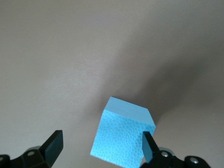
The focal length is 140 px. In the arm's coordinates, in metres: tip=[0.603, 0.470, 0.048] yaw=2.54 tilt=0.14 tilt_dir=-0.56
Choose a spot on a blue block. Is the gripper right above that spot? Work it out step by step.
Blue block: pixel (122, 138)
Spot straight below the gripper: (104, 134)
Gap right in the picture ≈ 0.023 m
Gap up in the picture ≈ 0.001 m
Picture right, in the arm's axes = (cos(yaw), sin(yaw)) = (cos(2.54), sin(2.54)) = (-0.824, 0.566)
Picture up, in the arm's axes = (-sin(yaw), cos(yaw)) = (-0.566, -0.824)
Move = gap right × picture right + gap up × picture up = 0.023 × (-0.824, 0.566) + 0.001 × (-0.566, -0.824) = (-0.020, 0.012) m
Target = tip + move = (0.603, 0.470) + (-0.020, 0.012) = (0.583, 0.482) m
Distance to move = √((-0.020)² + 0.012²) = 0.023 m
Lined up (within 0.02 m)? 0.023 ≥ 0.02, so no
